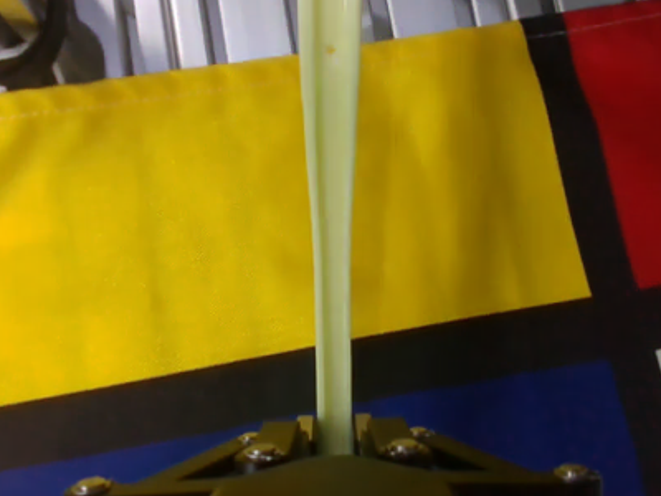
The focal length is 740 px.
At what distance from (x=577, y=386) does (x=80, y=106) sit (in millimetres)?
249

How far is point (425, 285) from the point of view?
323 mm

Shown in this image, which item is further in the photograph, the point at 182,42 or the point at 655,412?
the point at 182,42

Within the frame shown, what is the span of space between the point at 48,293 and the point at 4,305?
0.064 feet

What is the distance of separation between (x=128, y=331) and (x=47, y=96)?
11.2 centimetres

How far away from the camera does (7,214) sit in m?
0.33

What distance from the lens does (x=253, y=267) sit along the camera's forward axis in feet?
1.07

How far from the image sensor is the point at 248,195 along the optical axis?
33.1 cm

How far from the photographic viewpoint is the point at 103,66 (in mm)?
346

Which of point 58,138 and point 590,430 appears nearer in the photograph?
point 590,430

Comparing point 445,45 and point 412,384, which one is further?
point 445,45

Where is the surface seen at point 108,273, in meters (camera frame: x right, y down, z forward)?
(-0.097, 0.011, 0.328)

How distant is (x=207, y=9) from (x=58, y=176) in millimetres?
104

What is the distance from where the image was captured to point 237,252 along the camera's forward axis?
0.33 meters

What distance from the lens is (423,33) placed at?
0.34 m

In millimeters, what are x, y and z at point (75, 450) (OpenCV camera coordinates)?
(-106, 84, 316)

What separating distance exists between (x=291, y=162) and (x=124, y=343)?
10.6cm

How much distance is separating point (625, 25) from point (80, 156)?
0.834 ft

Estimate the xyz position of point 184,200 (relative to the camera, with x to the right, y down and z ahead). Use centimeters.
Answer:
(-6.5, -2.1, 33.1)

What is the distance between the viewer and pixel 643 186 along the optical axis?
32.7 centimetres

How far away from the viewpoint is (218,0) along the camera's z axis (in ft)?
1.15
